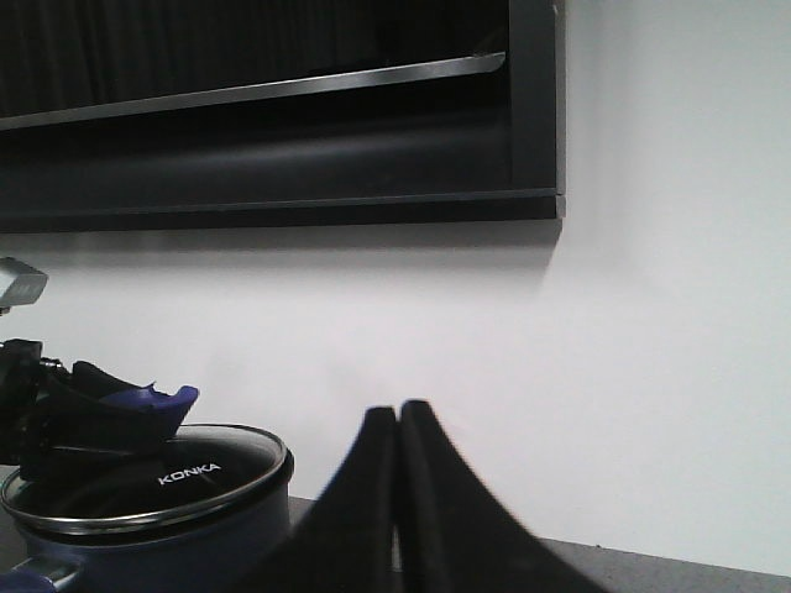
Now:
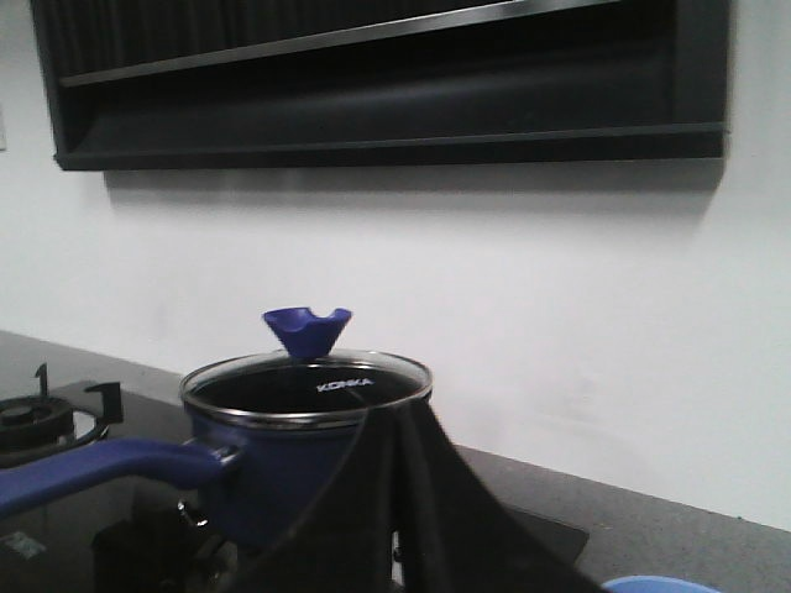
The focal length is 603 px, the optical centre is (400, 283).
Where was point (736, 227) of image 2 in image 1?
[577, 279]
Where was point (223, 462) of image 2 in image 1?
[55, 582]
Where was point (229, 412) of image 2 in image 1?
[61, 524]
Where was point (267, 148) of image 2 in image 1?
[120, 211]
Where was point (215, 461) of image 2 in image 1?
[50, 585]
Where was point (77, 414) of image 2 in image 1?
out of view
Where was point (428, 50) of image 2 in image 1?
[284, 113]
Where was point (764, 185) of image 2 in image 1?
[597, 241]
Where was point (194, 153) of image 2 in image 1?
[39, 217]
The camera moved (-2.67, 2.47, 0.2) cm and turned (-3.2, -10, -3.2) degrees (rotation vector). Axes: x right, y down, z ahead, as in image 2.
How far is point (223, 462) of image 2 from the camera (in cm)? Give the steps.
Same point in image 1: (55, 582)
Lens distortion: small
With the camera's turn undone = (55, 582) rotated by (3.2, 10, 3.2) degrees = (176, 505)
Shift in x = 176 - 223 = -47 px
Pixels from centre = 176 - 400 = -224 px
Depth = (focal length · move right - pixels from centre · move ahead) / shift = (603 · (-2.67) - (-224) · 0.2) / (-47) = (-1610.01 - (-44.8)) / (-47) = -1565.21 / (-47) = 33.3 cm
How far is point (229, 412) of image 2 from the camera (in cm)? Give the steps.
Same point in image 1: (61, 524)
Lens distortion: small
With the camera's turn undone = (61, 524) rotated by (3.2, 10, 3.2) degrees = (183, 454)
Shift in x = 183 - 229 = -46 px
Pixels from centre = 183 - 400 = -217 px
Depth = (focal length · move right - pixels from centre · move ahead) / shift = (603 · (-2.67) - (-217) · 0.2) / (-46) = (-1610.01 - (-43.4)) / (-46) = -1566.61 / (-46) = 34.1 cm
